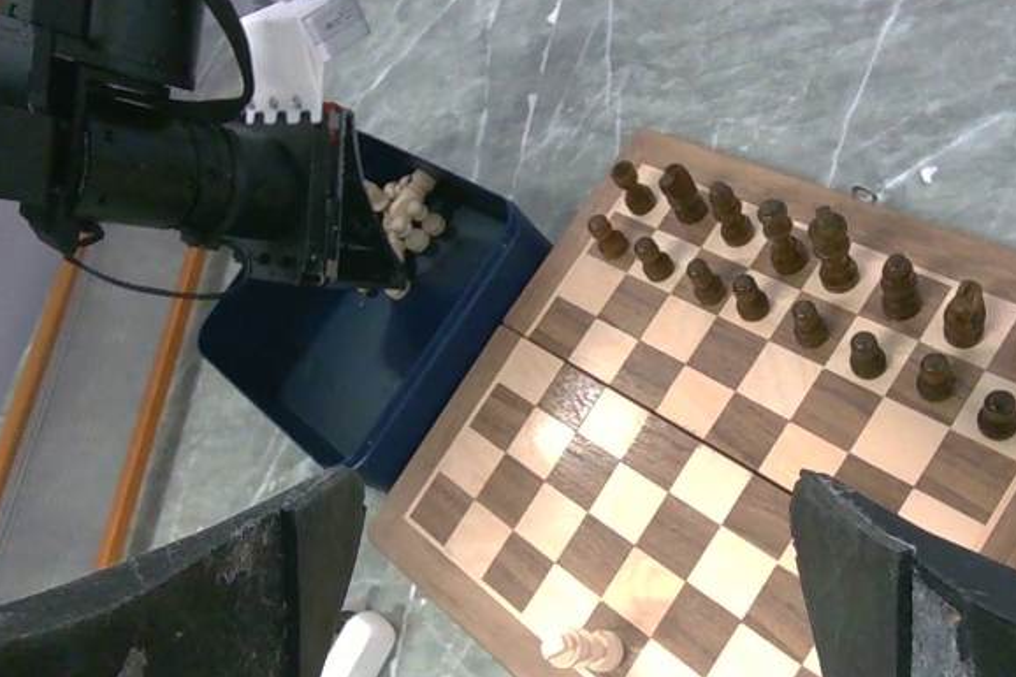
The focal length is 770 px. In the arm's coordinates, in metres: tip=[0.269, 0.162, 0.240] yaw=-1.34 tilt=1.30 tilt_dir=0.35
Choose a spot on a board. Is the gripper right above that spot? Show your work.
Board: at (582, 512)
Going straight down, the gripper lands at: (799, 624)
Gap right in the picture ≈ -0.096 m
Gap up in the picture ≈ 0.054 m
Picture right, in the arm's axes = (cos(yaw), sin(yaw)) = (cos(-1.34), sin(-1.34)) = (0.229, -0.973)
Picture up, in the arm's axes = (-sin(yaw), cos(yaw)) = (0.973, 0.229)
Move = gap right × picture right + gap up × picture up = -0.096 × (0.229, -0.973) + 0.054 × (0.973, 0.229) = (0.031, 0.106) m
Target = tip + move = (0.269, 0.162) + (0.031, 0.106) = (0.300, 0.268) m
Length of the move = √(0.031² + 0.106²) = 0.110 m
Lined up (within 0.02 m)? 0.110 ≥ 0.02, so no
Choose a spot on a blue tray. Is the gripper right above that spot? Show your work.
Blue tray: at (350, 363)
Going straight down, the gripper lands at: (799, 624)
Gap right in the picture ≈ -0.281 m
Gap up in the picture ≈ 0.182 m
Picture right, in the arm's axes = (cos(yaw), sin(yaw)) = (cos(-1.34), sin(-1.34)) = (0.229, -0.973)
Picture up, in the arm's axes = (-sin(yaw), cos(yaw)) = (0.973, 0.229)
Move = gap right × picture right + gap up × picture up = -0.281 × (0.229, -0.973) + 0.182 × (0.973, 0.229) = (0.113, 0.315) m
Target = tip + move = (0.269, 0.162) + (0.113, 0.315) = (0.382, 0.477) m
Length of the move = √(0.113² + 0.315²) = 0.335 m
Lined up (within 0.02 m)? 0.335 ≥ 0.02, so no
